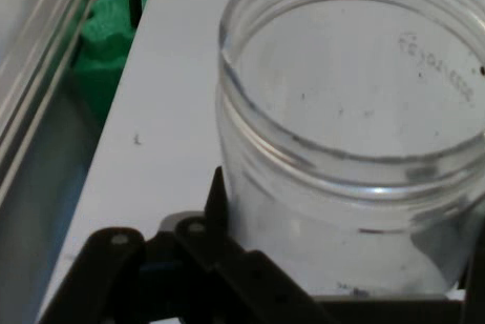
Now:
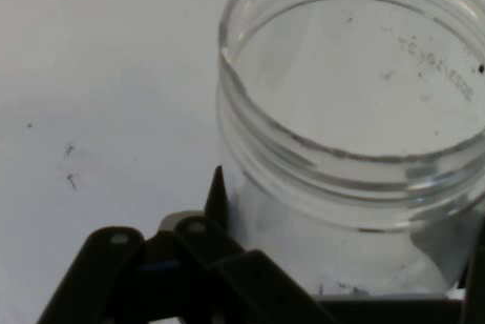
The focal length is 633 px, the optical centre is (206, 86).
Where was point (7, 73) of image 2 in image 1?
[116, 209]
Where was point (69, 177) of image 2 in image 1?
hidden
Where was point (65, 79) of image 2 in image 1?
[154, 205]
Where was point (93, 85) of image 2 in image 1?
[174, 204]
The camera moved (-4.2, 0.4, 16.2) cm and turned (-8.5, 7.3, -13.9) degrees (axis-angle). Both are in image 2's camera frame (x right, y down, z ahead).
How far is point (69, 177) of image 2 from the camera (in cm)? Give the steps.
Same point in image 1: hidden, so can't triangulate
Depth by eye ≈ 32.8 cm
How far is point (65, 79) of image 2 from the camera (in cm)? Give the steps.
Same point in image 1: (154, 205)
Lens distortion: small
Without the rotation = (154, 205) rotated by (8.5, -7.3, 13.9) degrees = (57, 86)
Parallax in x = 57 − 65 = -8 px, too small to triangulate
Depth by eye ≈ 37.1 cm
